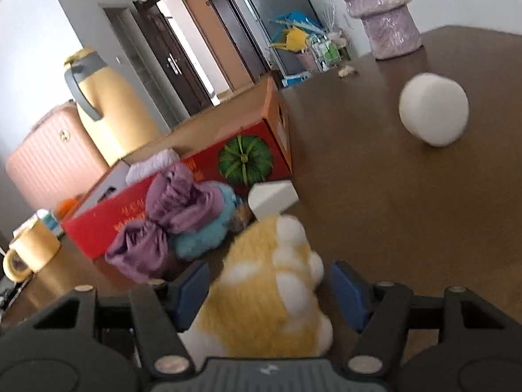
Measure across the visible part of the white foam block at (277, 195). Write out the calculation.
Physical size ≈ 4.5 cm
Edges: (248, 204), (296, 191)
Size in the image = √((296 - 248)² + (204 - 191)²) = 50 px
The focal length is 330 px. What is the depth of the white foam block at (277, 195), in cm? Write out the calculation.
Distance from the camera = focal length × physical size / size in the image = 330 × 4.5 / 50 = 29.7 cm
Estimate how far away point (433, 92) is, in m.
0.24
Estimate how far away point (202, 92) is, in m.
4.61
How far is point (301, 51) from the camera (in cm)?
255.9
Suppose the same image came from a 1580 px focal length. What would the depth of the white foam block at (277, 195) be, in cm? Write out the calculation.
Distance from the camera = focal length × physical size / size in the image = 1580 × 4.5 / 50 = 142.2 cm
